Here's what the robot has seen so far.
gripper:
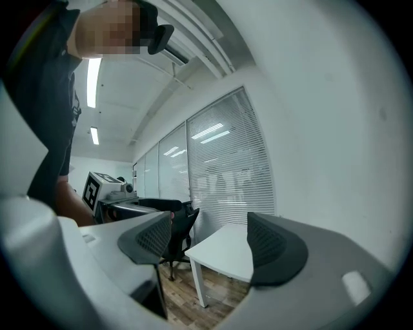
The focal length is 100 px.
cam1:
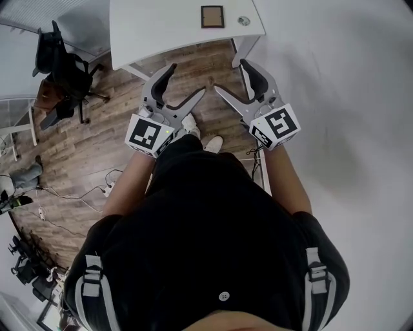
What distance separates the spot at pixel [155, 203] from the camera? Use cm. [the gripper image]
19.5
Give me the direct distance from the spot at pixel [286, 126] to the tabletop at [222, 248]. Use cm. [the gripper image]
118.9
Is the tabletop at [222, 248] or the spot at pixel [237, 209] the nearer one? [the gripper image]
tabletop at [222, 248]
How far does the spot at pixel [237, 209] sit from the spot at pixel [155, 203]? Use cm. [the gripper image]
100.2
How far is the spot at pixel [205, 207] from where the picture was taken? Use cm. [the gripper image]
125.2
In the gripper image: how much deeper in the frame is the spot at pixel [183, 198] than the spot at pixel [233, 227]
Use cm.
65.5
